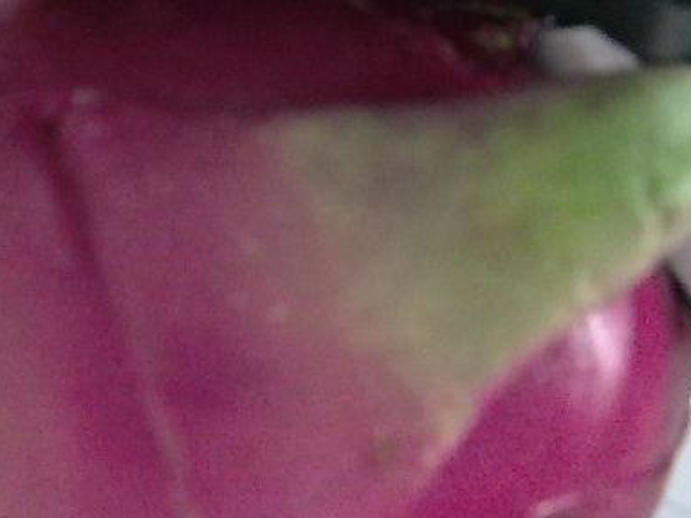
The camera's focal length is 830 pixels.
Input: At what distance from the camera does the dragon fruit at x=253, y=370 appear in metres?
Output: ~0.067 m.
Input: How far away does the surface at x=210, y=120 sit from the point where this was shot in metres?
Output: ~0.065 m.
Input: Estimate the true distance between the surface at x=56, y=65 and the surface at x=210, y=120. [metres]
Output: ~0.014 m.
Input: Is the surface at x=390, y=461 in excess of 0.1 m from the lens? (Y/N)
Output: N.
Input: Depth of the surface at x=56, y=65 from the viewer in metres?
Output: ~0.067 m.
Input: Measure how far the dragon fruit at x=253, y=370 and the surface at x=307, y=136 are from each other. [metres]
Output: ~0.019 m.
